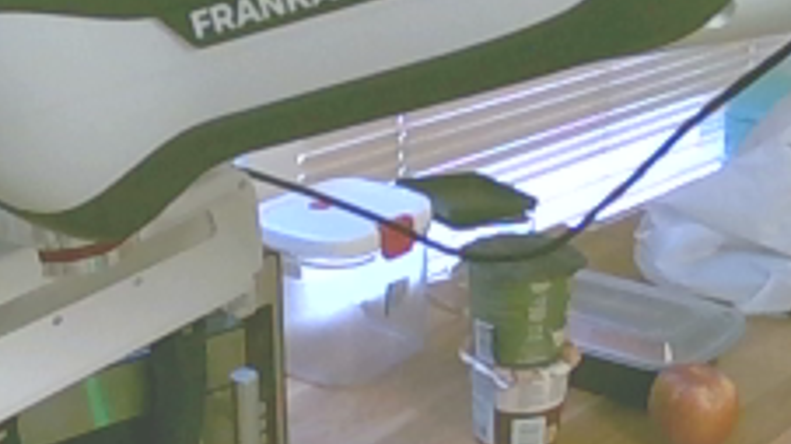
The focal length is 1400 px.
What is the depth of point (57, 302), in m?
0.593
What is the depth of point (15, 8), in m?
0.401
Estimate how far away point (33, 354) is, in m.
0.590
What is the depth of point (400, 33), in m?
0.371
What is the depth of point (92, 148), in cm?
40.9
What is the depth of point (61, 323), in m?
0.595
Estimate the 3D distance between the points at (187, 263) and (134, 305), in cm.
3.3
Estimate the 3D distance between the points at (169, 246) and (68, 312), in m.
0.060
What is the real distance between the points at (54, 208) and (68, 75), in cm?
4.5
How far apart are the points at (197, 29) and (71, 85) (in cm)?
4.3
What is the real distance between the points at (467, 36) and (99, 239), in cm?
14.1
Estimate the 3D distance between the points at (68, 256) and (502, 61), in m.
0.265
